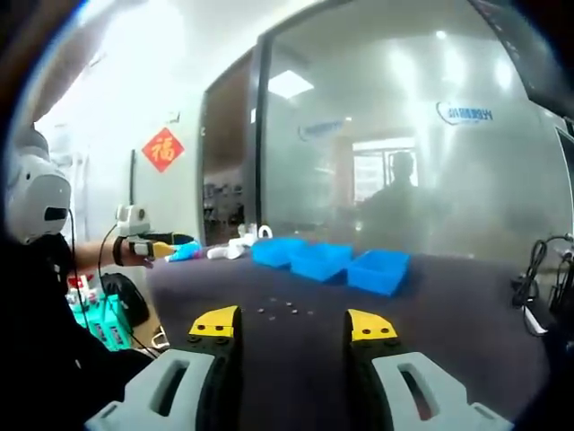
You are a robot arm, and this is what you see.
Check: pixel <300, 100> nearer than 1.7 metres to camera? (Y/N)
Y
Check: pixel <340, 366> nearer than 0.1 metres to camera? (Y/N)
N
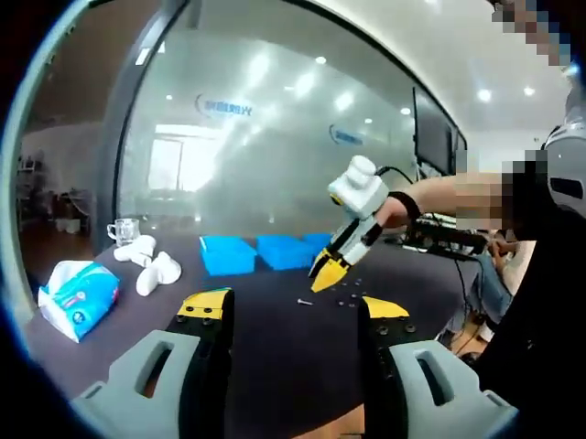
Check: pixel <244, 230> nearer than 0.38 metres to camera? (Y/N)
N
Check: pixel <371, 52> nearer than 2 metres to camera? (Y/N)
Y
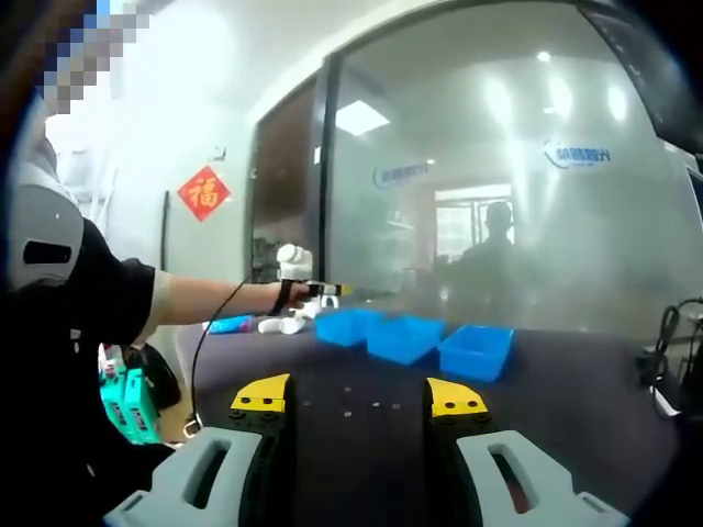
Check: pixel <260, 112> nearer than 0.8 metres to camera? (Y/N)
N
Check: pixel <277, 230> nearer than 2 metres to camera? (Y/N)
Y
